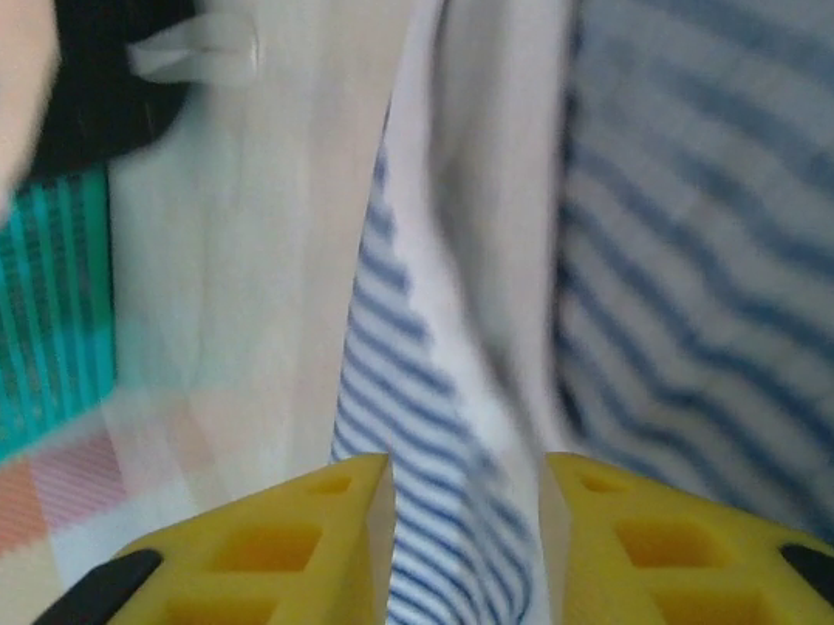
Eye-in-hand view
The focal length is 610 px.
<question>Estimate how much forward motion is left before the fingertips draw level with the basket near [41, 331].
1. 281 millimeters
2. 158 millimeters</question>
<answer>1.</answer>
<question>In the gripper's camera frame: up or down to point at the cloth near [743, 345]?
1. up
2. down</question>
<answer>1.</answer>
<question>What forward advance puts the fingertips level with the cloth near [743, 345] (millimetres)?</question>
<answer>6 millimeters</answer>
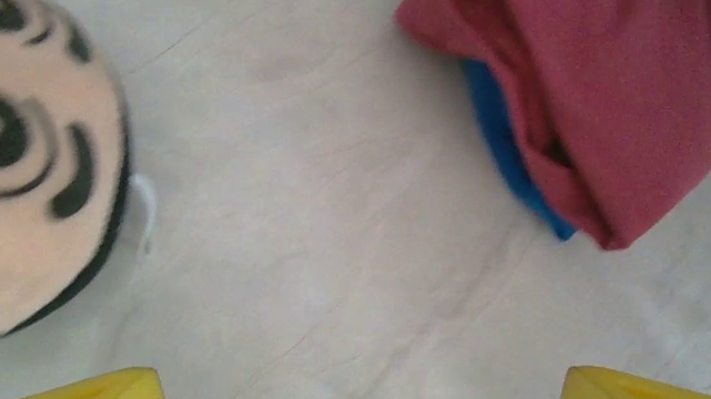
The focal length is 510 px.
<question>Estimate how much forward motion is left before the fingertips draw level with the red cloth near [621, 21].
1. 410 millimeters
2. 200 millimeters</question>
<answer>2.</answer>
<question>In the gripper's camera frame: up or down to point at the red cloth?
1. up
2. down</question>
<answer>1.</answer>
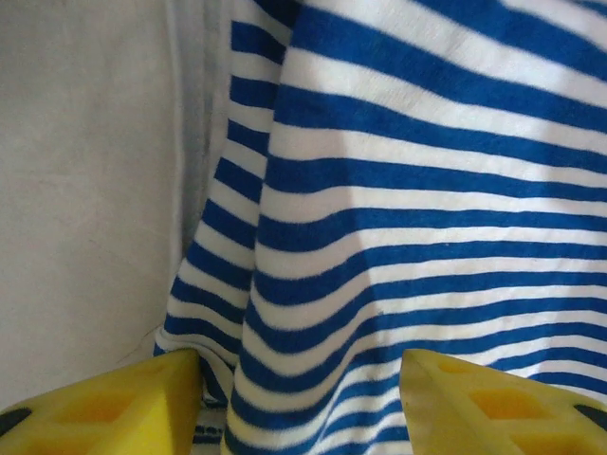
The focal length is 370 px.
<question>Estimate how much forward motion is left before the fingertips draw level with the striped cloth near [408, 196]. Measure in millimetres.</question>
<answer>20 millimeters</answer>
<question>In the gripper's camera frame: up or down to point at the striped cloth?
1. down
2. up</question>
<answer>2.</answer>
